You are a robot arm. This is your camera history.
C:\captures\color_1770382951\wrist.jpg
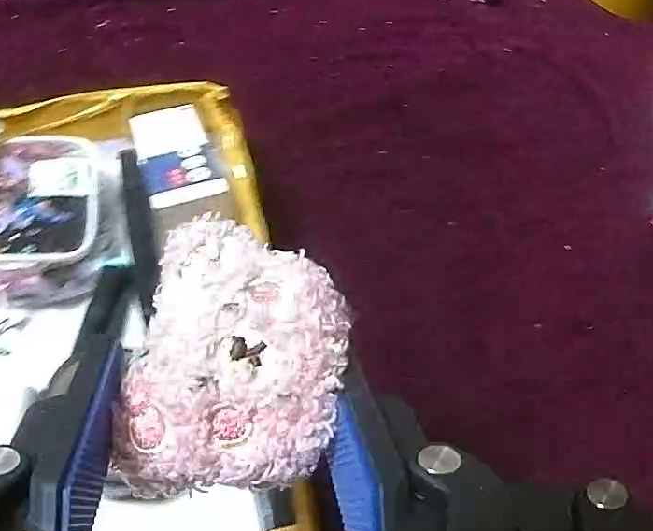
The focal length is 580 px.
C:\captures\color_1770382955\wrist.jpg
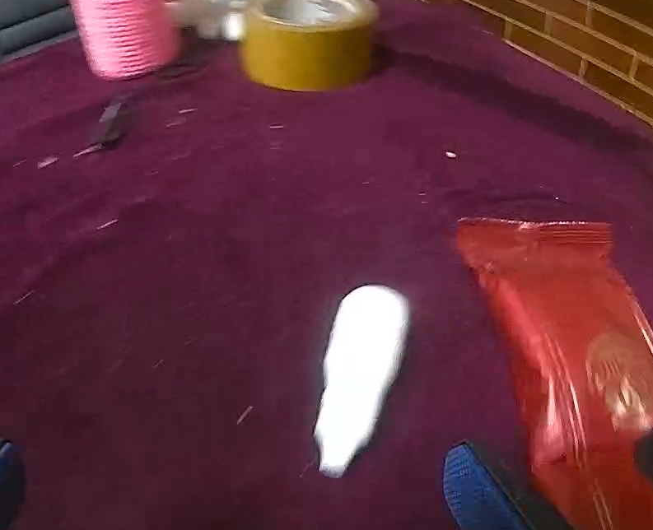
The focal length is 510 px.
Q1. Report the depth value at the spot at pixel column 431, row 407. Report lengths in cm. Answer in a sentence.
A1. Relative to the camera, the spot at pixel column 431, row 407 sits at a depth of 17.9cm.

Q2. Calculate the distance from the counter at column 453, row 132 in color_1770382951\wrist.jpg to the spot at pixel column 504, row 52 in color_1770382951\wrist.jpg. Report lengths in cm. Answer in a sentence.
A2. The straight-line distance between the counter at column 453, row 132 in color_1770382951\wrist.jpg and the spot at pixel column 504, row 52 in color_1770382951\wrist.jpg is 12.1cm.

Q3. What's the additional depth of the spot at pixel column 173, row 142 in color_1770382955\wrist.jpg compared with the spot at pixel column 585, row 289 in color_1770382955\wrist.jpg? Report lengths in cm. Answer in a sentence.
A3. Compared with the spot at pixel column 585, row 289 in color_1770382955\wrist.jpg, the spot at pixel column 173, row 142 in color_1770382955\wrist.jpg is farther from the lens by 10.9cm.

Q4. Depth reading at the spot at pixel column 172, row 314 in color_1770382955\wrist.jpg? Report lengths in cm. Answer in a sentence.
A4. Relative to the camera, the spot at pixel column 172, row 314 in color_1770382955\wrist.jpg sits at a depth of 20.7cm.

